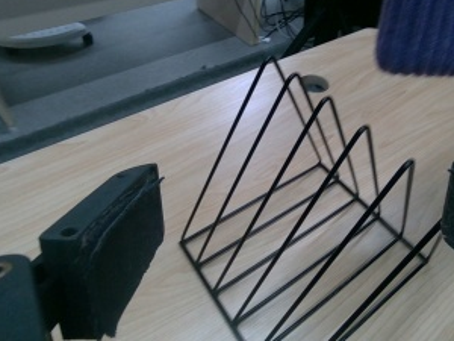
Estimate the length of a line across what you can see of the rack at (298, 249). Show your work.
True size ~ 23.7 cm
Opposite edges: (215, 160), (387, 300)
Size in the image = sqrt((387 - 215)**2 + (300 - 160)**2) = 222 px
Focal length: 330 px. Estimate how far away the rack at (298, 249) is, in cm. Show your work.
Depth = focal length * true size / size in the image = 330 * 23.7 / 222 = 35.2 cm
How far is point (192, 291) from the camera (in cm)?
29.5
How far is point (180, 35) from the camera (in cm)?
177.2
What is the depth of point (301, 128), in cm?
45.3
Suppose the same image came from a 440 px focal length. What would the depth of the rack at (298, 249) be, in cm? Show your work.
Depth = focal length * true size / size in the image = 440 * 23.7 / 222 = 47.0 cm
